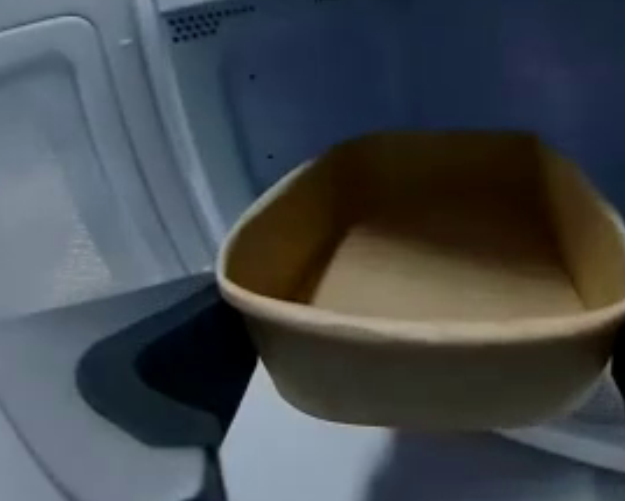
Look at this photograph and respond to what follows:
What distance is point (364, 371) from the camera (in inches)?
3.44

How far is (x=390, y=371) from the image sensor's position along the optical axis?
8.4 cm

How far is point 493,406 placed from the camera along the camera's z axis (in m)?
0.09

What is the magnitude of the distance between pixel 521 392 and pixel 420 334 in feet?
0.11

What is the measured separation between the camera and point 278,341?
0.295 ft

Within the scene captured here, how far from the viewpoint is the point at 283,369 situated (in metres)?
0.10

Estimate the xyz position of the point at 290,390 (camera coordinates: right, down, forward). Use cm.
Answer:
(-0.7, 3.9, 10.7)

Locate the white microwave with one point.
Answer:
[614, 38]

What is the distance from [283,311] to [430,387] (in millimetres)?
39

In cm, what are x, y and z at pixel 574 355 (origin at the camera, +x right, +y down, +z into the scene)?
(5.3, 2.7, 6.6)

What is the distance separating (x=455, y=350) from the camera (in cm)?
7.2

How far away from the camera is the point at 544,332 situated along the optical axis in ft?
0.21

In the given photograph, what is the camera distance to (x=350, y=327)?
0.08m
